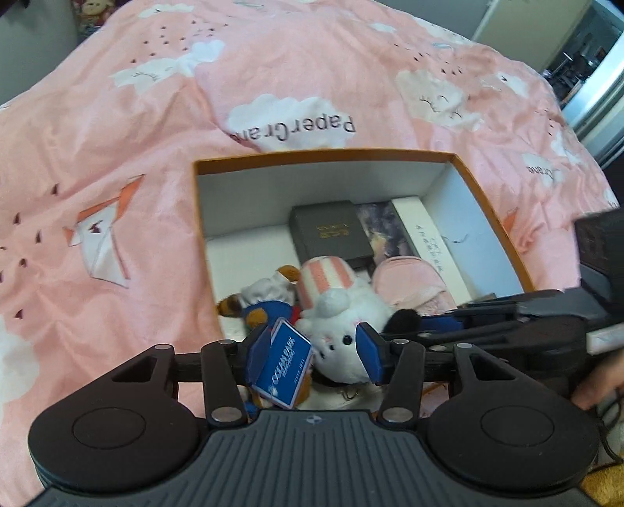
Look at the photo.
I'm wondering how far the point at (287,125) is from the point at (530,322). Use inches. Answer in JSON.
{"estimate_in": 13.7}
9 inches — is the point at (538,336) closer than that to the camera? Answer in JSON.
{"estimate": true}
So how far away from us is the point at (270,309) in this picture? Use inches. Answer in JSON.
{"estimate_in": 9.2}
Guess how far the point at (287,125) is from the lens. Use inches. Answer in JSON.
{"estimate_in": 13.9}
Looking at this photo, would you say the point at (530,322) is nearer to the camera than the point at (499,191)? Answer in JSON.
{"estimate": true}
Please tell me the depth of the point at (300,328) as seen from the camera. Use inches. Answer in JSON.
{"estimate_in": 9.0}
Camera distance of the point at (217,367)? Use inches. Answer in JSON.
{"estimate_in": 3.3}
